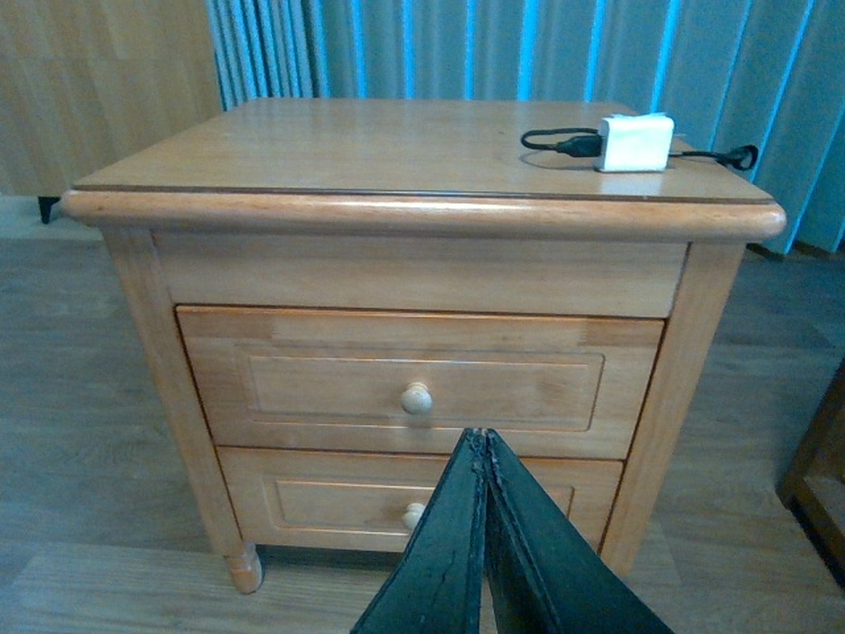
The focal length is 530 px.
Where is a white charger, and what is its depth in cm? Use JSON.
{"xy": [635, 141], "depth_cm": 37.8}
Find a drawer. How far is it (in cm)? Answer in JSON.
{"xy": [288, 379], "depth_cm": 43.5}
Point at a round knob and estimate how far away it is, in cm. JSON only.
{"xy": [417, 402], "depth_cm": 42.0}
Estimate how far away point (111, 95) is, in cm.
138.8
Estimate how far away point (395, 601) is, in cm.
6.0
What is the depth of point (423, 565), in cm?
6.6
